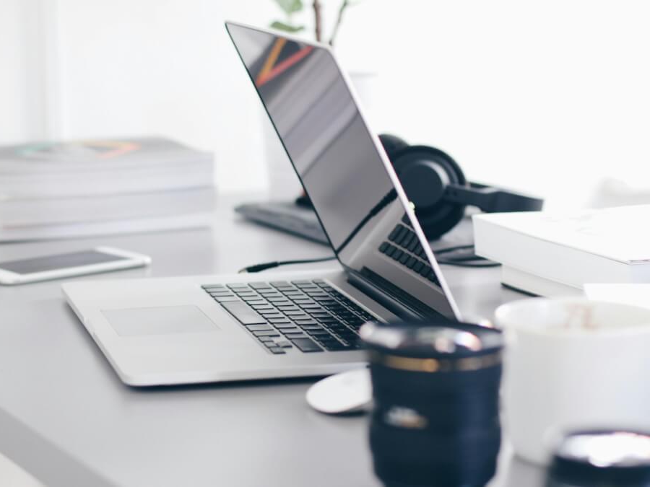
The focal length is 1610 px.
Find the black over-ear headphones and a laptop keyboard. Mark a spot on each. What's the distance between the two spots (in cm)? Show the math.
Black over-ear headphones: at (445, 187), depth ≈ 142.9 cm
Laptop keyboard: at (294, 314), depth ≈ 116.8 cm
Offset across the image ≈ 17.9 cm
Depth offset = 142.9 − 116.8 = 26.1 cm
Straight-line distance = √(offset across the image² + depth offset²) = √(17.9² + 26.1²) = 31.6 cm
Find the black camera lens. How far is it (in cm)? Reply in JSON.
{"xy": [435, 403], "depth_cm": 81.7}
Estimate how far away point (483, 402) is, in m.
0.82
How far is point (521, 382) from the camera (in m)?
0.89
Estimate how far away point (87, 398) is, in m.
1.02
